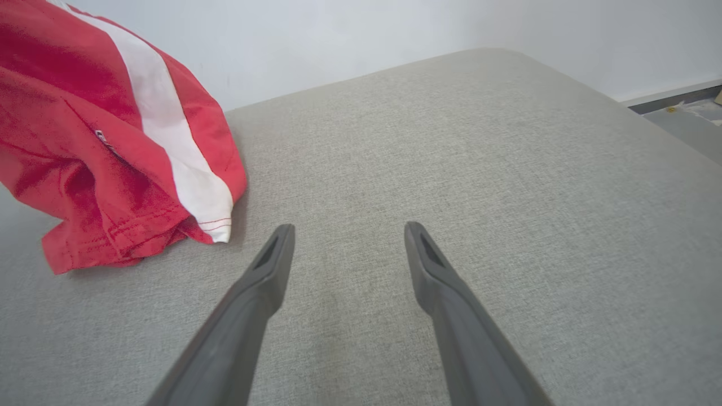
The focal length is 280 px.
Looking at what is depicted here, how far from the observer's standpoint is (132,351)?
0.167 m

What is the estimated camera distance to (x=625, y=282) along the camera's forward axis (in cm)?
14.8

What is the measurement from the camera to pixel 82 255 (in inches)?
7.01

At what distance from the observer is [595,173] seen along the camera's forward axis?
0.648ft

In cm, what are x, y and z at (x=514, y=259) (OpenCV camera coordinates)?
(9.3, 2.2, 16.6)

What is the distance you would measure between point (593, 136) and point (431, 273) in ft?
0.785

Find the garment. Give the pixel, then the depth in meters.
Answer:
(113, 141), 0.173 meters

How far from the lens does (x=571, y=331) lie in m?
0.139

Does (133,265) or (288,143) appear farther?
(288,143)

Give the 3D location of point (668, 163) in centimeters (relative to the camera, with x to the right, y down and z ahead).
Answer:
(23.3, -4.5, 19.7)

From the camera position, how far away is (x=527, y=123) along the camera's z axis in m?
0.247

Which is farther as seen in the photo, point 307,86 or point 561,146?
point 307,86

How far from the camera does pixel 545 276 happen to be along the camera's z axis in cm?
15.7

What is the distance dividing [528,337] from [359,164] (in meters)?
0.173

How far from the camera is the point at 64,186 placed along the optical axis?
173 mm

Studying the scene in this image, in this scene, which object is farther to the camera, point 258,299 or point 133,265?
point 133,265

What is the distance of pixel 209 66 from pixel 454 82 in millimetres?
440

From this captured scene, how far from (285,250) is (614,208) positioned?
0.212m
